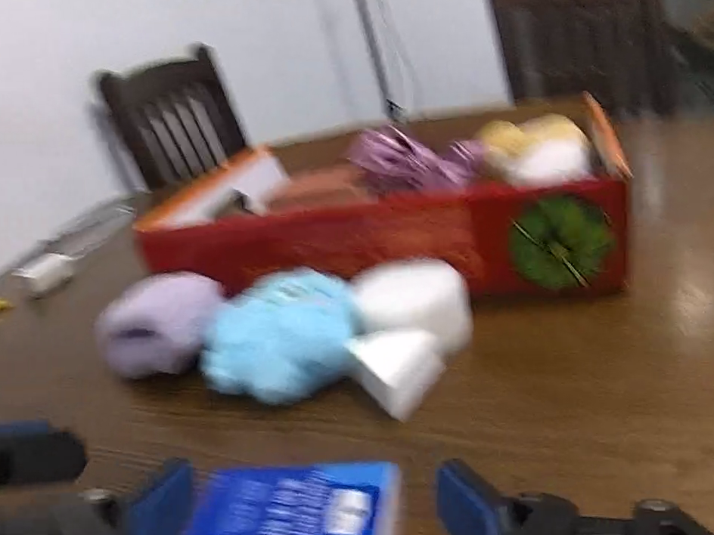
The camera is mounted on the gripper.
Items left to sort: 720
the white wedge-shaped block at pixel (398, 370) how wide Probably around 41 mm.
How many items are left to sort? 720 items
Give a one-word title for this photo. Tabletop
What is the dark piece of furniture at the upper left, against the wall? a wooden chair
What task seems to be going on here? Small items on a table are being sorted with a gripper, perhaps into or out of an open box.
